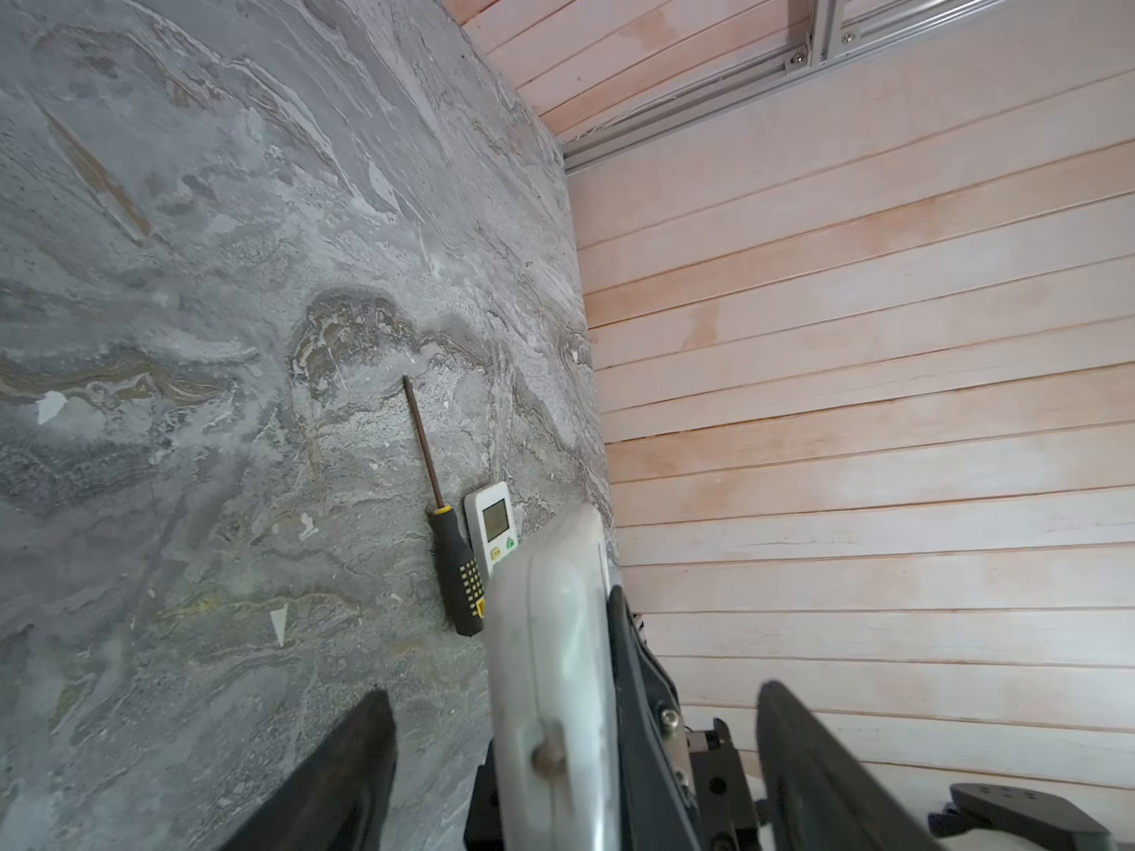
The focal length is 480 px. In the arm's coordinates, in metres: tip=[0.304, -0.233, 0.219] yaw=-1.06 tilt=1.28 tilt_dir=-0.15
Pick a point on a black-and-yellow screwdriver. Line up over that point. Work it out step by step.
Black-and-yellow screwdriver: at (458, 574)
Going straight down, the gripper lands at: (66, 689)
Gap right in the image ≈ 0.201 m
Gap up in the image ≈ 0.062 m
Image right, in the arm's axes = (cos(yaw), sin(yaw)) = (cos(-1.06), sin(-1.06)) = (0.489, -0.872)
Image up, in the arm's axes = (-sin(yaw), cos(yaw)) = (0.872, 0.489)
Move = gap right · image right + gap up · image up = 0.201 · (0.489, -0.872) + 0.062 · (0.872, 0.489) = (0.152, -0.145) m
New position = tip + move = (0.304, -0.233) + (0.152, -0.145) = (0.456, -0.378) m
Length of the move = √(0.152² + (-0.145)²) = 0.210 m
Lined up before the move (within 0.02 m)? 0.210 ≥ 0.02, so no
